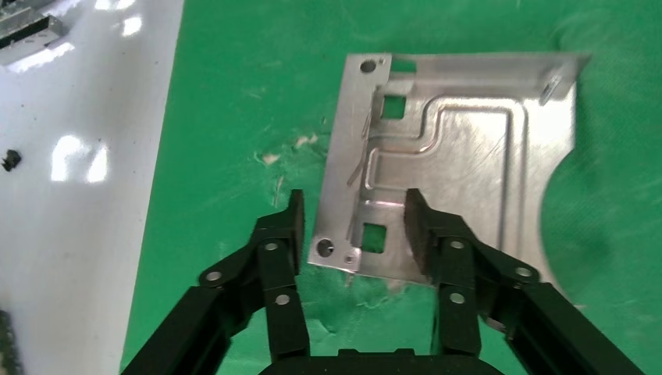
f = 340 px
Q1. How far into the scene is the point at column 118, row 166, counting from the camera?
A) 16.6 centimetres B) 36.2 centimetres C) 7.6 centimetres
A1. B

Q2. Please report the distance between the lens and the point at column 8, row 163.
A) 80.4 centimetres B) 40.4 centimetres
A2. B

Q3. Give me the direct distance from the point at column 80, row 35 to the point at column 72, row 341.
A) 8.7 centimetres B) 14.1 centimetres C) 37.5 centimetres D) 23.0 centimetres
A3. C

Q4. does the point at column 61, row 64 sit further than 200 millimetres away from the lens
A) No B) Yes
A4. B

